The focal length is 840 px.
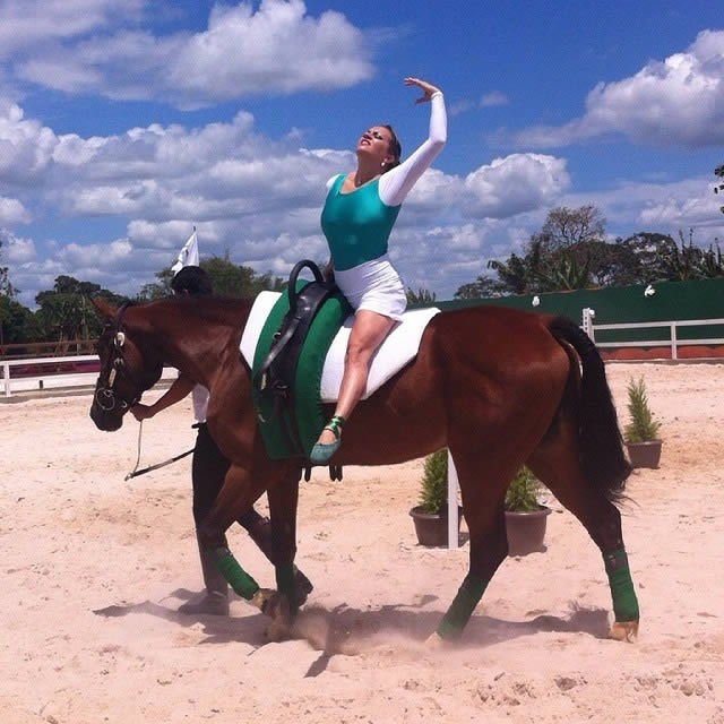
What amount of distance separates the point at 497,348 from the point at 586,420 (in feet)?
2.26

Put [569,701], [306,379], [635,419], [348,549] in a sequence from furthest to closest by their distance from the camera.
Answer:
1. [635,419]
2. [348,549]
3. [306,379]
4. [569,701]

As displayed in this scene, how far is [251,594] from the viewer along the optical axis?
4.35m

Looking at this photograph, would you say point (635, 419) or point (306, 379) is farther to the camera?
point (635, 419)

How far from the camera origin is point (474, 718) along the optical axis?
10.6ft

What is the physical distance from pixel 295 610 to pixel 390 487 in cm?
356

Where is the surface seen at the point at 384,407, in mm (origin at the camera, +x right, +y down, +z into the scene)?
(110, 227, 4152)

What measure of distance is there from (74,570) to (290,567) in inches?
78.4

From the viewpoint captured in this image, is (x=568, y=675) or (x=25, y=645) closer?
(x=568, y=675)

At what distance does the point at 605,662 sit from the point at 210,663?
1822 mm

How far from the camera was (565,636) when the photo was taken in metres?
4.24

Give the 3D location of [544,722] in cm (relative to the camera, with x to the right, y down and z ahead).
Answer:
(69, 135, 314)

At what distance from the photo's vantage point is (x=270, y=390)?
13.6 feet

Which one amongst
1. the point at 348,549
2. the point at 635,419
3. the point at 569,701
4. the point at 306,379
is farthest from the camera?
the point at 635,419

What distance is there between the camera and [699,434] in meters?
9.49

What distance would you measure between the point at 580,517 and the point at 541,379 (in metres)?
0.87

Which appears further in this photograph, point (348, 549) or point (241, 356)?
point (348, 549)

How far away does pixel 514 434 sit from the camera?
407cm

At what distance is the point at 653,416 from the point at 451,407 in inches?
296

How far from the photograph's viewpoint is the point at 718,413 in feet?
35.4

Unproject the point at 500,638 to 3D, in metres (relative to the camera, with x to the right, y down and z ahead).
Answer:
(0.72, 1.43, 4.32)

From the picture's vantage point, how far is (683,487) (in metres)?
7.41

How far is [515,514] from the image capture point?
222 inches
